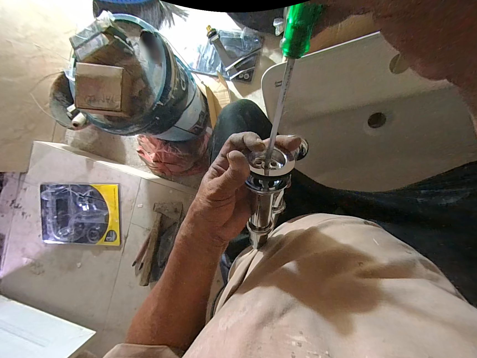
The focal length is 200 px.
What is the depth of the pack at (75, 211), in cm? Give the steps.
Edge pixels: (40, 214), (120, 214)
True size ~ 34.9 cm
Size in the image = 120 - 40 = 80 px
Distance from the camera = focal length * true size / size in the image = 200 * 34.9 / 80 = 87.2 cm
